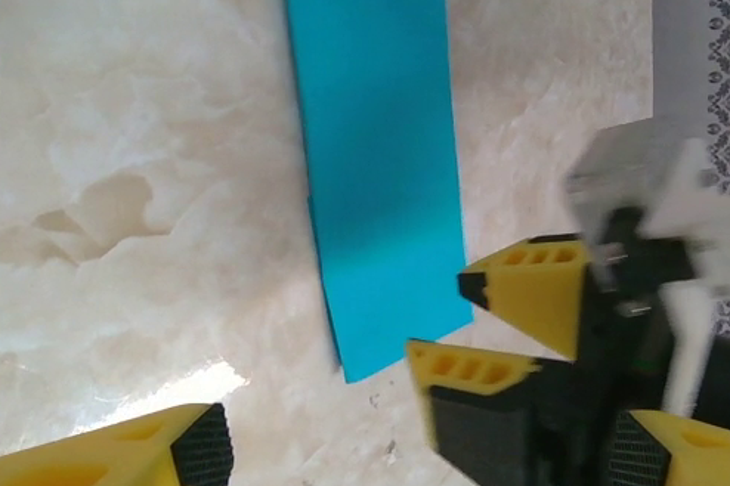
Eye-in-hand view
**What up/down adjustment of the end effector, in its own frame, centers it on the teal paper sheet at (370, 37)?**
up by 27 millimetres

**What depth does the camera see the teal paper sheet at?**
300 millimetres

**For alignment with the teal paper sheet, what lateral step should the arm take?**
left by 27 millimetres

